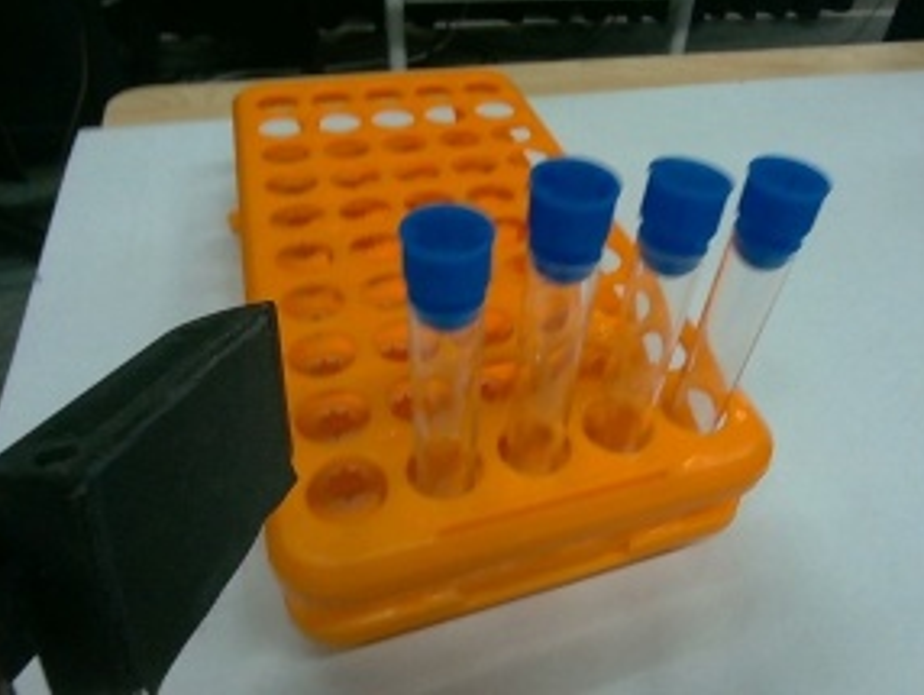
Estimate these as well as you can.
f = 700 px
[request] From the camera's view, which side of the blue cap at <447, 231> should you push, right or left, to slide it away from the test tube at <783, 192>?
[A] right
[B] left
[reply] A
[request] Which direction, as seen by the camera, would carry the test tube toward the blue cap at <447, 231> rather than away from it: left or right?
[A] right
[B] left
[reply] B
